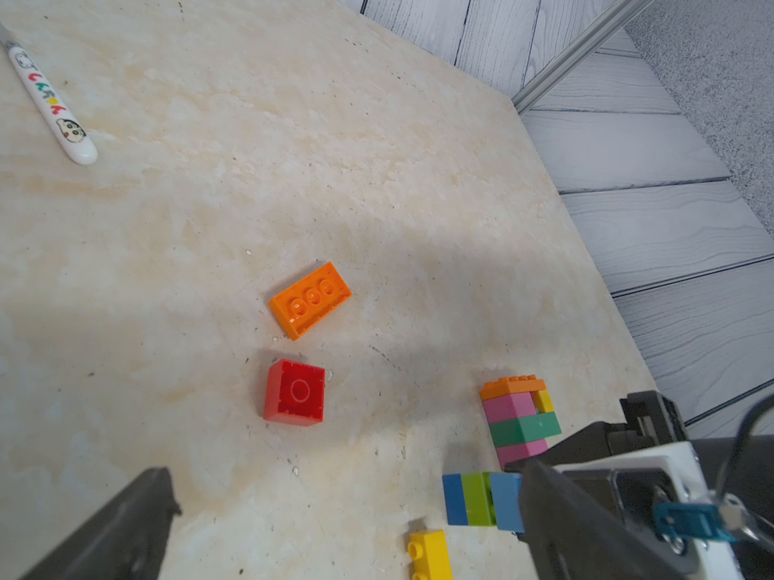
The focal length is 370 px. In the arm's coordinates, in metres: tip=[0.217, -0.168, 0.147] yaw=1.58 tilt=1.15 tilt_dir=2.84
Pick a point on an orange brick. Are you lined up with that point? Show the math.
Orange brick: at (301, 305)
Spot straight below the gripper: (189, 503)
Error right in the picture ≈ 0.050 m
Error up in the picture ≈ 0.116 m
Picture right, in the arm's axes = (cos(yaw), sin(yaw)) = (cos(1.58), sin(1.58)) = (-0.009, 1.000)
Picture up, in the arm's axes = (-sin(yaw), cos(yaw)) = (-1.000, -0.009)
Move = error right * picture right + error up * picture up = 0.050 * (-0.009, 1.000) + 0.116 * (-1.000, -0.009) = (-0.116, 0.049) m
New position = tip + move = (0.217, -0.168) + (-0.116, 0.049) = (0.101, -0.119) m
Length of the move = sqrt((-0.116)^2 + 0.049^2) = 0.126 m
Lined up (within 0.02 m)? 0.126 >= 0.02, so no
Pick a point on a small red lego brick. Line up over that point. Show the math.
Small red lego brick: at (294, 404)
Spot straight below the gripper: (189, 503)
Error right in the picture ≈ 0.046 m
Error up in the picture ≈ 0.049 m
Picture right, in the arm's axes = (cos(yaw), sin(yaw)) = (cos(1.58), sin(1.58)) = (-0.009, 1.000)
Picture up, in the arm's axes = (-sin(yaw), cos(yaw)) = (-1.000, -0.009)
Move = error right * picture right + error up * picture up = 0.046 * (-0.009, 1.000) + 0.049 * (-1.000, -0.009) = (-0.049, 0.046) m
New position = tip + move = (0.217, -0.168) + (-0.049, 0.046) = (0.168, -0.122) m
Length of the move = sqrt((-0.049)^2 + 0.046^2) = 0.067 m
Lined up before moving (within 0.02 m)? 0.067 >= 0.02, so no
